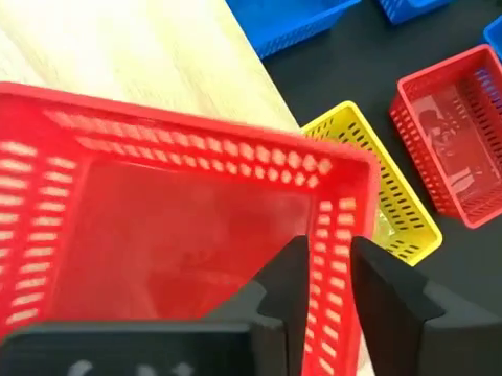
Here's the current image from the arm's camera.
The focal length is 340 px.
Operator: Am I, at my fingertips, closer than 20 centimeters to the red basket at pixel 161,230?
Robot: Yes.
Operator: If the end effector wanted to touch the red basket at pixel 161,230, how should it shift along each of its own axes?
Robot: 8.0 centimeters to the left; 2.1 centimeters down; 5.6 centimeters forward.
